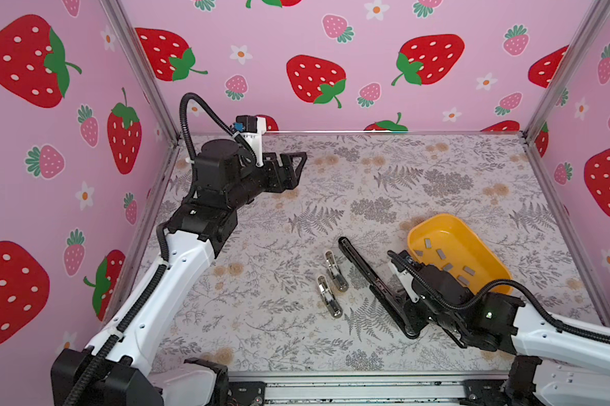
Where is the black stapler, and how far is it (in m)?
(379, 288), 0.882 m
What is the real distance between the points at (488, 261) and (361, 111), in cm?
57.8
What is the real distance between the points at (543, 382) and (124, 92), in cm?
112.8
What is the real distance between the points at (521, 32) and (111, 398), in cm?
113.8
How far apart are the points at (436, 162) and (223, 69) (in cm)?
69.7
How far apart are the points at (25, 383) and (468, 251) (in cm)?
87.4
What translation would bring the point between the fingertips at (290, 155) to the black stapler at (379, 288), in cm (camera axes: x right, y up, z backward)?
19.6, -30.9, -11.3
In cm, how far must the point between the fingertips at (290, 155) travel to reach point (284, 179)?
9.2
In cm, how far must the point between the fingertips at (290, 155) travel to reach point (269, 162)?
11.2
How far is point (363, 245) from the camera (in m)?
0.984
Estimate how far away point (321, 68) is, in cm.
109.2
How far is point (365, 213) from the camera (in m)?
1.048
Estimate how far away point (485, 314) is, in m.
0.584
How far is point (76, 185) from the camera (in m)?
0.828
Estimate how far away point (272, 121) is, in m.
1.240
